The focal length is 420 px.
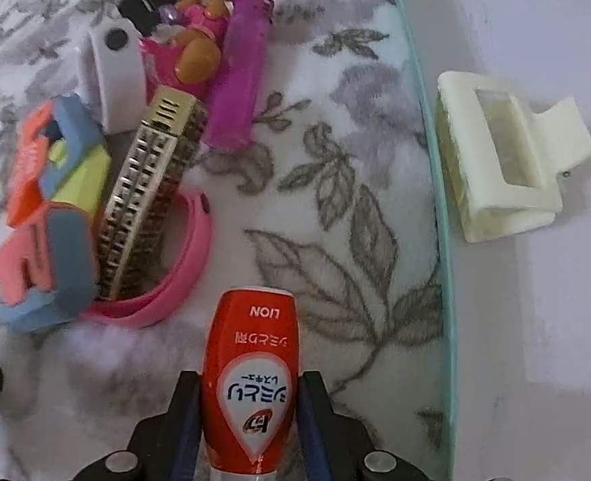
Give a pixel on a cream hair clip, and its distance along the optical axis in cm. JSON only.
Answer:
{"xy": [503, 156], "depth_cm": 12.2}

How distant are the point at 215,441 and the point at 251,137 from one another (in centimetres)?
12.2

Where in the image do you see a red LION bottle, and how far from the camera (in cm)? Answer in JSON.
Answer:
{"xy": [250, 394], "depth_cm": 10.5}

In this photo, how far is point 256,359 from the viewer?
107 millimetres

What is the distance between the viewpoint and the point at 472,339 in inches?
5.02

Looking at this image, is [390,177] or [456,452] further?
[390,177]

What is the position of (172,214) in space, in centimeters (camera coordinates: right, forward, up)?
(-5.0, 16.8, 1.1)

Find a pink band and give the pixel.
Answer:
[171, 282]

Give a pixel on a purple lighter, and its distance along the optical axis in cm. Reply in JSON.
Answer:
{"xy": [237, 93], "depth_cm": 17.1}

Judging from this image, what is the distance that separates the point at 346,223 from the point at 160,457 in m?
0.104

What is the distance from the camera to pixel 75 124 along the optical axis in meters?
0.168

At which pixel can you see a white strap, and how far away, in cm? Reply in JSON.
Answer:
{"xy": [110, 80], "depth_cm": 14.7}

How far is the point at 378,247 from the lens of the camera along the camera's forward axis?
5.80 inches

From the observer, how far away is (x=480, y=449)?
0.376ft

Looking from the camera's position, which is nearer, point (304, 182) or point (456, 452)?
point (456, 452)

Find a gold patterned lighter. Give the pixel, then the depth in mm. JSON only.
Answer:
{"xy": [148, 194], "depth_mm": 137}

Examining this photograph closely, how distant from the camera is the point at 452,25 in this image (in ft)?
0.564

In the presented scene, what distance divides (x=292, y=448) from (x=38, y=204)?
15.4 centimetres

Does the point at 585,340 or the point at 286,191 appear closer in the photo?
the point at 585,340

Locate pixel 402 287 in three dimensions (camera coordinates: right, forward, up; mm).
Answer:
(37, 141, -16)

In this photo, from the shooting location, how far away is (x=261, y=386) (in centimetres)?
10.6

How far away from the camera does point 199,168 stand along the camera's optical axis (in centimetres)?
17.4

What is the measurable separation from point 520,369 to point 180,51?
17.8 centimetres
